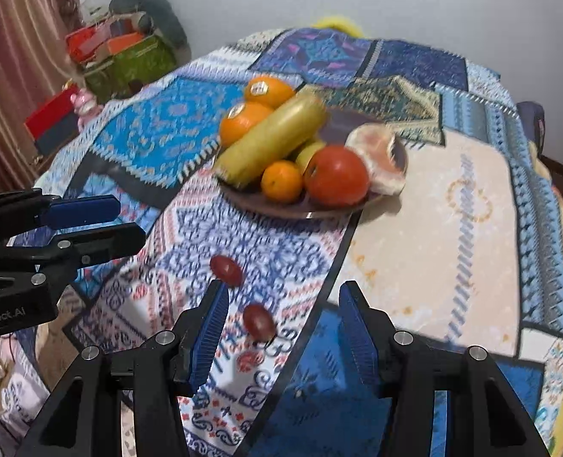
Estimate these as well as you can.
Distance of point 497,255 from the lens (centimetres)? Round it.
Approximately 17 cm.

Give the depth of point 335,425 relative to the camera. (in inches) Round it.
Approximately 5 in.

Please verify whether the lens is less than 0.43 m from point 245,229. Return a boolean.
True

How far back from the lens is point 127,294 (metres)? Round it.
Approximately 0.19 m.

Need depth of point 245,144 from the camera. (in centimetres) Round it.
Approximately 21 cm.

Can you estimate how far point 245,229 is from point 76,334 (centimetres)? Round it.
Approximately 18 cm.

